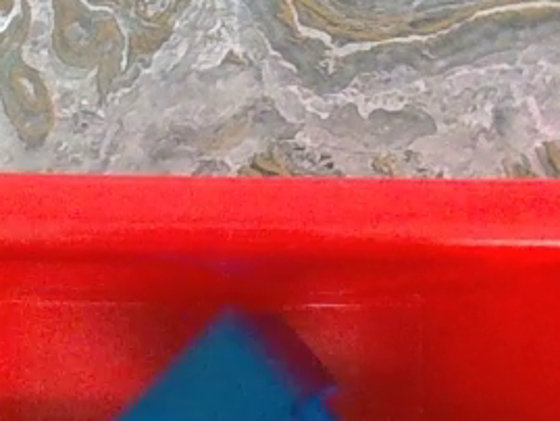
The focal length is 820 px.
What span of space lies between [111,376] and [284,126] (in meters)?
0.067

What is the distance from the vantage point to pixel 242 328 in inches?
5.67

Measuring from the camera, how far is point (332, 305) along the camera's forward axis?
6.81 inches

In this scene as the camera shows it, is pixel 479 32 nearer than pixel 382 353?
No

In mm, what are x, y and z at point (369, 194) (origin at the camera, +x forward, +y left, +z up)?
(105, -11, 2)

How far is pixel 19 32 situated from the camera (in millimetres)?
183

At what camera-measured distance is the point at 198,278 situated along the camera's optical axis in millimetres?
136

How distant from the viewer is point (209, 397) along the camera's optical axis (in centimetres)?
13.9

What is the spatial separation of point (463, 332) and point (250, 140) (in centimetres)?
6.4

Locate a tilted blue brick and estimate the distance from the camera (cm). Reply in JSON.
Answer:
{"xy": [221, 417], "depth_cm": 13.8}

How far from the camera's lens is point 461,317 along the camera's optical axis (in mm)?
153

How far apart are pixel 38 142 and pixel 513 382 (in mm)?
112

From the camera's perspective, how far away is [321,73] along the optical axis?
0.617 ft

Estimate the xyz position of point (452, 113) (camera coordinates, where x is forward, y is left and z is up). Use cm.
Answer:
(19.0, -3.9, 2.2)

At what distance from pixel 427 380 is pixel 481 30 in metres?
0.082

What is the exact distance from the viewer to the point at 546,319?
117 mm

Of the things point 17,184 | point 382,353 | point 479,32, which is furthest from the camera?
point 479,32

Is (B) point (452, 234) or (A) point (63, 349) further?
(A) point (63, 349)
